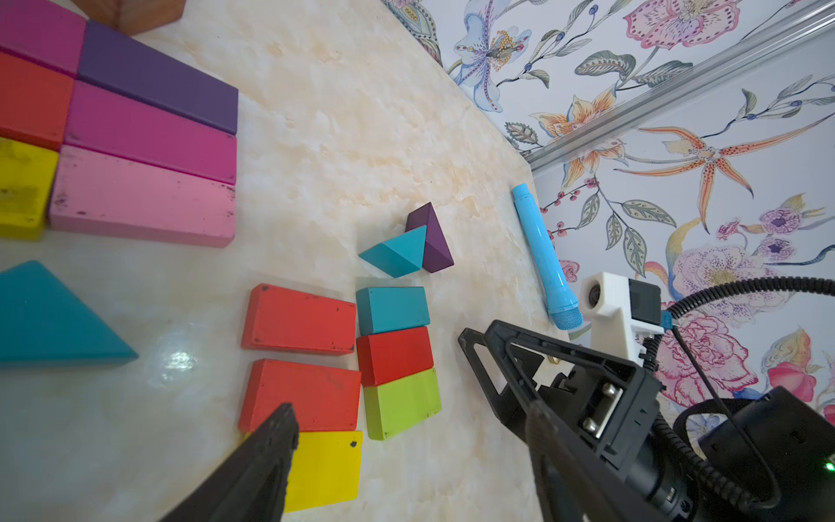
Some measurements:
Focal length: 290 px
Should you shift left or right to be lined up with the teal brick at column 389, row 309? Left.
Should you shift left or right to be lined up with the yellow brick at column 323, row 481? Left.
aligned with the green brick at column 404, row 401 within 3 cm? No.
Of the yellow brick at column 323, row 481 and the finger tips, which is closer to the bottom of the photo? The yellow brick at column 323, row 481.
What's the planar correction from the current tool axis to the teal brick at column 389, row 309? 1.7 cm to the left, 3.9 cm down.
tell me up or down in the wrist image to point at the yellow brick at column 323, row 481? Down.
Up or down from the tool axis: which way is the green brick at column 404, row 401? Down.
